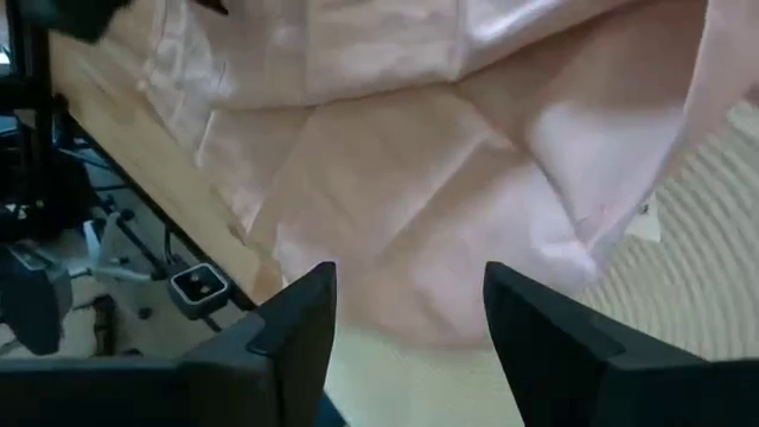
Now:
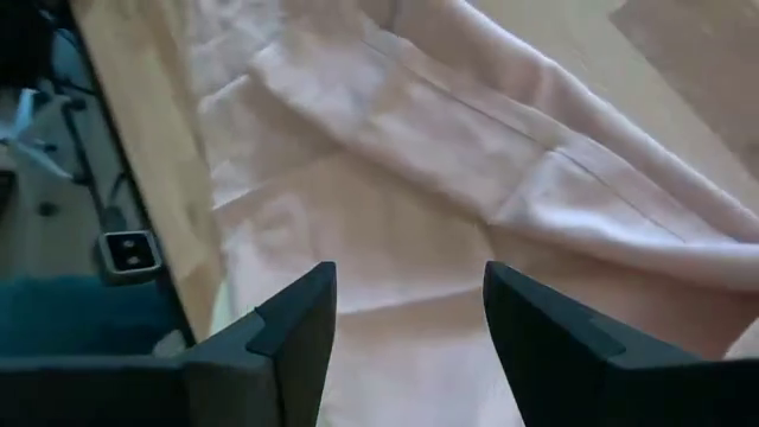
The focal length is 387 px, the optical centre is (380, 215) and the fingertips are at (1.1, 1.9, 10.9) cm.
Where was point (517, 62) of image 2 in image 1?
out of view
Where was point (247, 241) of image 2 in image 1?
[286, 241]
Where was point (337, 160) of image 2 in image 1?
[314, 121]
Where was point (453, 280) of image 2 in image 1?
[456, 152]
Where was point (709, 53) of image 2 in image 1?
out of view
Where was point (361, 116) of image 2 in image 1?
[303, 71]
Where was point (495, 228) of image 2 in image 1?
[461, 81]
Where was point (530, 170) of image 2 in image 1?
[460, 7]
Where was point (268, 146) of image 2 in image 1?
[261, 153]
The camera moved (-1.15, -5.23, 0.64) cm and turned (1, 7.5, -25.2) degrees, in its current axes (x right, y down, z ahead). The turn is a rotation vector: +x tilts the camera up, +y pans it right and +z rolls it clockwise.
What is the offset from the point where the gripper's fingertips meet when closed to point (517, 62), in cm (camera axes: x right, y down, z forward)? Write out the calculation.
Match in image 1: out of view, so can't triangulate
Depth ≈ 22.5 cm
Right of the camera = (x - centre x) × depth / focal length = (517 - 380) × 22.5 / 387 = 8.0 cm
Down from the camera = (y - centre y) × depth / focal length = (62 - 215) × 22.5 / 387 = -8.9 cm
Offset = (right, down, depth) - fingertips = (8.0, -8.9, 22.5) - (1.1, 1.9, 10.9) = (6.9, -10.8, 11.6) cm
Would the fingertips close on that exact spot? no
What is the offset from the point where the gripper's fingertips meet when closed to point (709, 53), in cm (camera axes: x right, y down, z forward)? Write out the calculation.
Match in image 1: out of view, so can't triangulate
Depth ≈ 18.3 cm
Right of the camera ≈ 15.8 cm
Down from the camera ≈ -7.7 cm
Offset = (right, down, depth) - fingertips = (15.8, -7.7, 18.3) - (1.1, 1.9, 10.9) = (14.7, -9.6, 7.4) cm
Would the fingertips close on that exact spot? no
